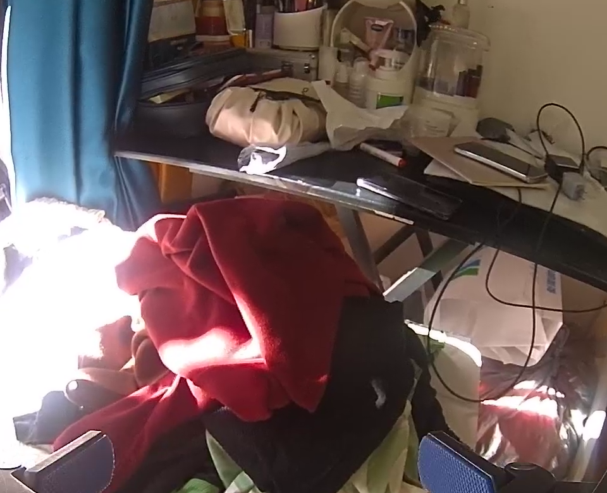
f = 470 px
1. Could you estimate how far the spot at pixel (x=383, y=269) is from the camera?
Roughly 1.315 m.
2. does the crumpled dark red fleece garment at (x=238, y=313) sit closer to the lens than the spot at pixel (x=70, y=366) does
yep
3. Give me the direct distance from the cluttered black dressing table at (x=529, y=237) to the spot at pixel (x=472, y=152).
Roughly 0.208 m in a straight line.
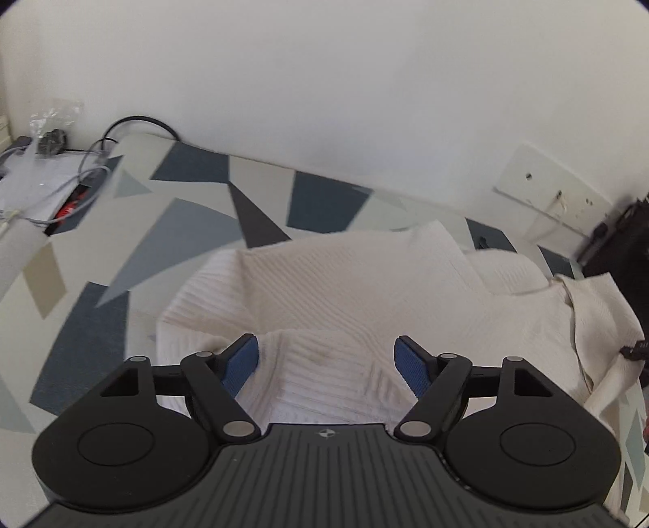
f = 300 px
4. Could you estimate how far the patterned tablecloth at (x=182, y=226) is from the camera?
Roughly 0.300 m.
5. Give me the direct distance from the patterned tablecloth at (x=182, y=226) to the spot at pixel (x=118, y=185).
Roughly 0.136 m in a straight line.
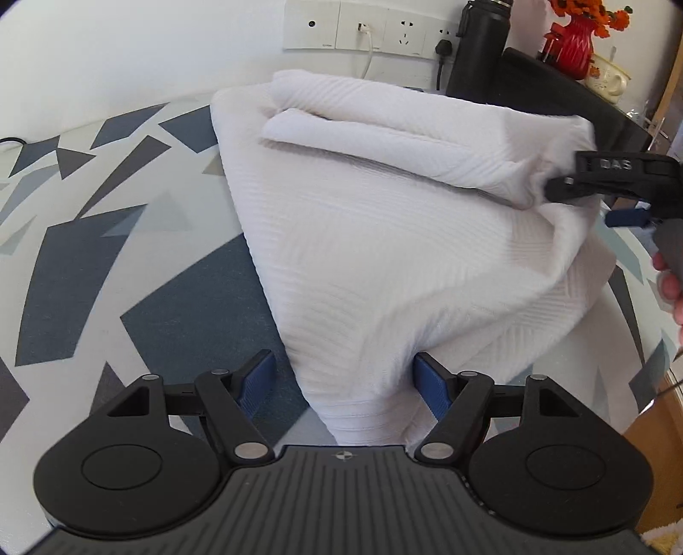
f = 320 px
6. Could you estimate how far the white ribbed garment at (x=384, y=238) is from the camera?
Roughly 0.185 m.
7. Give me the direct distance from the spot at pixel (x=252, y=165) to the patterned bench at (x=106, y=255).
Roughly 0.139 m in a straight line.
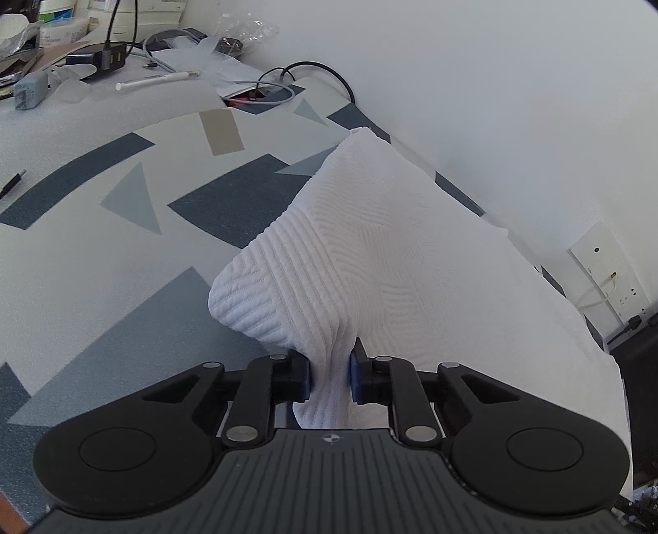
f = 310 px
8. Could you estimate how far the white wall at (x=494, y=103) is from the camera?
Roughly 0.384 m.
9. Give me the direct distance from the table at (x=82, y=255) to the white pen at (x=158, y=79).
Roughly 0.231 m in a straight line.
